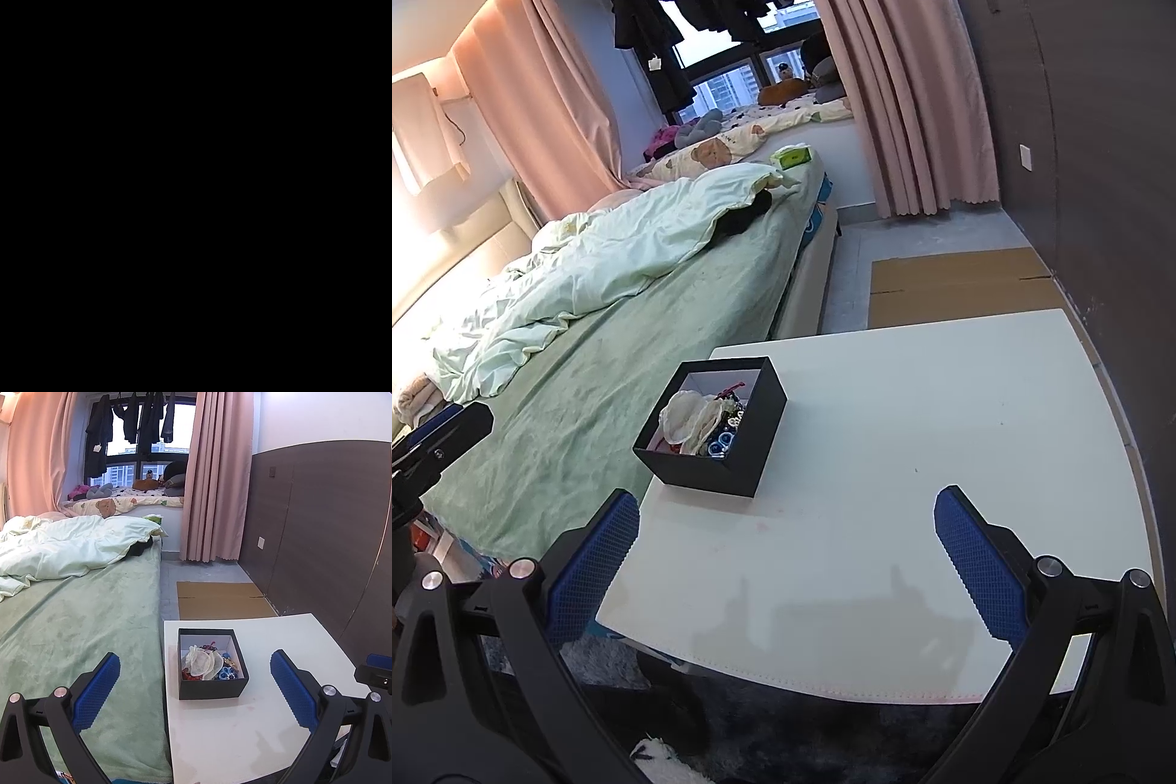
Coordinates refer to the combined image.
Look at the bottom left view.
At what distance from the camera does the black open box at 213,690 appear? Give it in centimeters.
26 centimeters

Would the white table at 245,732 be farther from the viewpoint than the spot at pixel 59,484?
No

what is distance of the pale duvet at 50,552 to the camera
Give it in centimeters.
57 centimeters

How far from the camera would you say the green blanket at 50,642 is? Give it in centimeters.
33 centimeters

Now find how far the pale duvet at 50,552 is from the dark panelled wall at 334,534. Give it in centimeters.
127 centimeters

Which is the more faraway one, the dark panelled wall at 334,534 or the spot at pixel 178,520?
The spot at pixel 178,520

